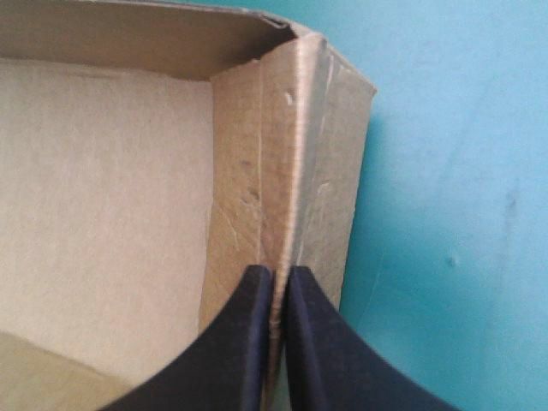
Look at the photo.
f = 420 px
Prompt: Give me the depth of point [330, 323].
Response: 8.8 cm

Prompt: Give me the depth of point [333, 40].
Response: 23.5 cm

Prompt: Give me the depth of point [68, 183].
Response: 25.5 cm

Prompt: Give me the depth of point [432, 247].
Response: 20.7 cm

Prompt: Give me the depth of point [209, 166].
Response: 22.9 cm

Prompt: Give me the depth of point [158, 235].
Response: 23.9 cm

